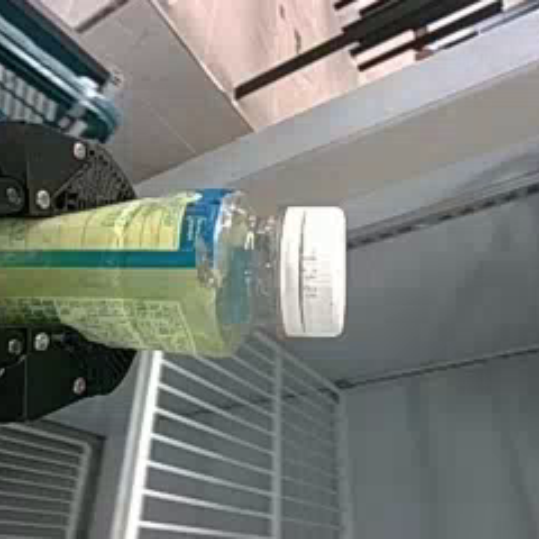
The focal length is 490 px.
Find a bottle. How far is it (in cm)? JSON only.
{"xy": [165, 275], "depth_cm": 13.3}
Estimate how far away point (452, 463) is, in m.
0.54
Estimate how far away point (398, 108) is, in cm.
26.4
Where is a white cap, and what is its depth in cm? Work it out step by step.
Location: (313, 279)
Edges: (312, 207), (312, 335)
Apparent span = 335 - 207 = 128 px
Physical span ≈ 3.8 cm
Distance = focal length * physical span / apparent span = 490 * 3.8 / 128 = 14.5 cm
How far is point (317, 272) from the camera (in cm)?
13.9
